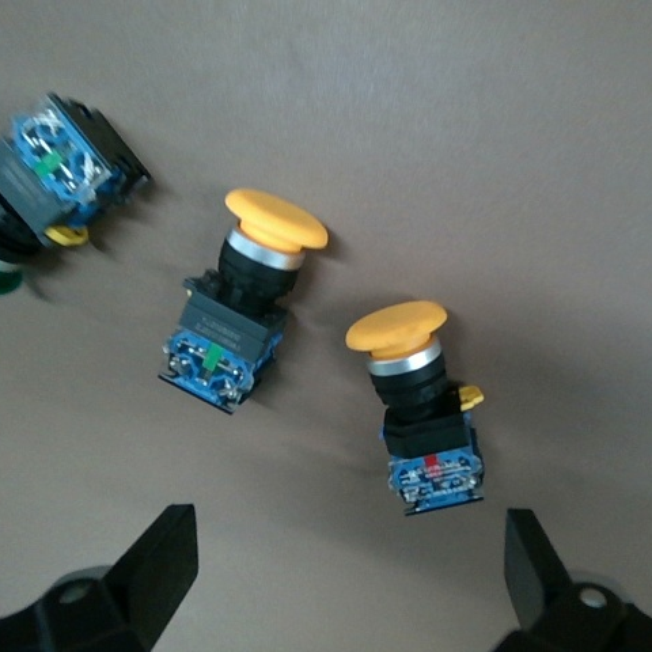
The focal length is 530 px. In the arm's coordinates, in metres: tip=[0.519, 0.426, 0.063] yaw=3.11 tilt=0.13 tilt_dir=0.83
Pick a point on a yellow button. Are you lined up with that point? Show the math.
Yellow button: at (273, 223)
Spot straight below the gripper: (377, 431)
Gap right in the image ~ -0.031 m
Gap up in the image ~ 0.090 m
Image right, in the arm's axes = (cos(yaw), sin(yaw)) = (cos(3.11), sin(3.11)) = (-1.000, 0.032)
Image up, in the arm's axes = (-sin(yaw), cos(yaw)) = (-0.032, -1.000)
Move = gap right * image right + gap up * image up = -0.031 * (-1.000, 0.032) + 0.090 * (-0.032, -1.000) = (0.028, -0.091) m
Target = tip + move = (0.519, 0.426) + (0.028, -0.091) = (0.547, 0.335) m
Length of the move = sqrt(0.028**2 + (-0.091)**2) = 0.095 m
Lined up (within 0.02 m)? 0.095 >= 0.02, so no
